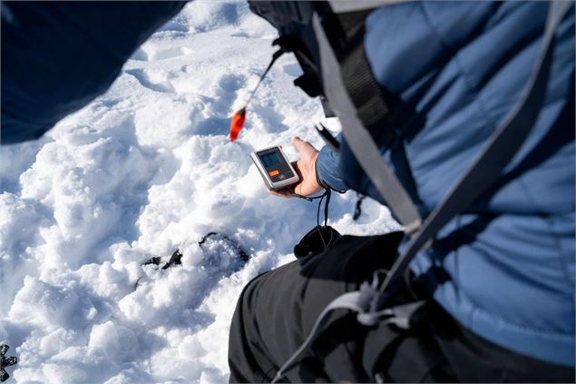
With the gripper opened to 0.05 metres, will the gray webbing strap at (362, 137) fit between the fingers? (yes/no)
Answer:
yes
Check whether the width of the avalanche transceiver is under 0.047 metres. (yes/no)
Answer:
no
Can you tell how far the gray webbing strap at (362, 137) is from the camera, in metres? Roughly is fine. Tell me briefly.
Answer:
Approximately 0.8 metres.
